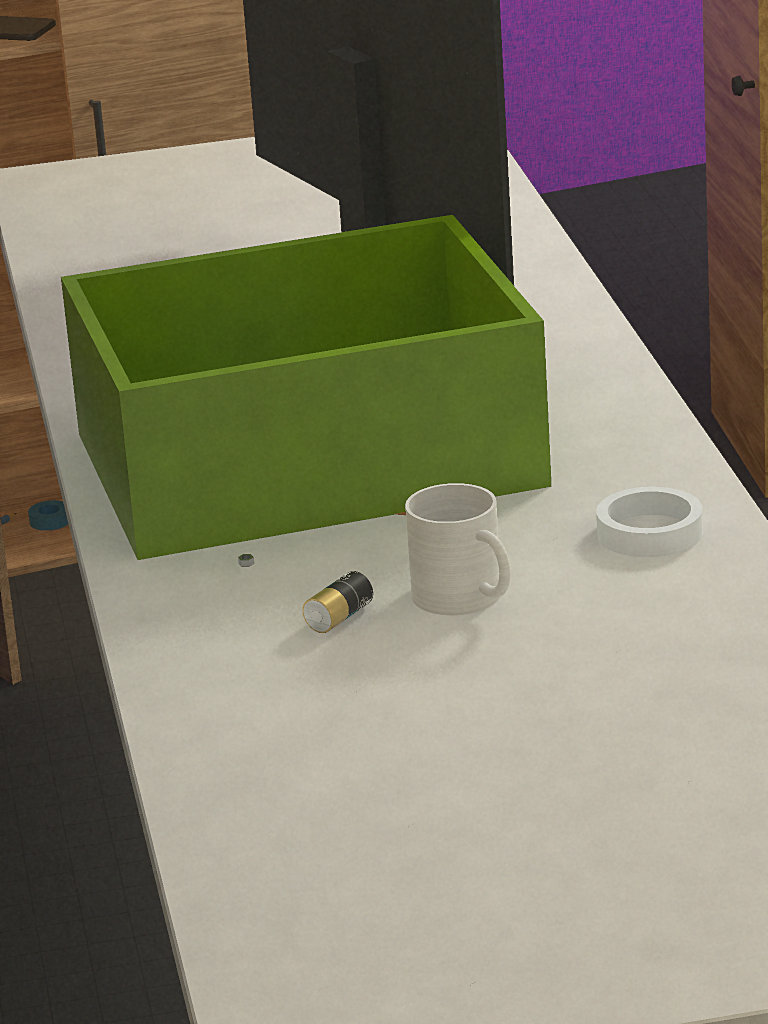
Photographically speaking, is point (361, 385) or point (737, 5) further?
point (737, 5)

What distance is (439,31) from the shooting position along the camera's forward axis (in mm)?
3232

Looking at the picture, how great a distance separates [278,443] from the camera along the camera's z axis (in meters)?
2.966

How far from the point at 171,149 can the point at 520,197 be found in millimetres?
487

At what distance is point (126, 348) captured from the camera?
320.0 cm

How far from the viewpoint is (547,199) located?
5735 mm

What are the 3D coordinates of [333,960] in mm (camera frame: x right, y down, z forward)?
(-37, 328, 2365)

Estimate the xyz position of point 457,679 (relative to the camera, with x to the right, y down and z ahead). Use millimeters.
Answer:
(62, 141, 2734)

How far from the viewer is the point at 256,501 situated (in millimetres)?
2984

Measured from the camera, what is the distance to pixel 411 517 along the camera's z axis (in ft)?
9.250

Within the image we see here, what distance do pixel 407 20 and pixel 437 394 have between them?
1.607 ft

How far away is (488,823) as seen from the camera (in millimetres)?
2522

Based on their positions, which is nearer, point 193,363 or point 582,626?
point 582,626

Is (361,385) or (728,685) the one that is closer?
(728,685)

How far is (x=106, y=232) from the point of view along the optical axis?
3749 millimetres

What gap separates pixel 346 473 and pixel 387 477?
40mm

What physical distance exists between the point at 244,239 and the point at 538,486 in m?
0.768
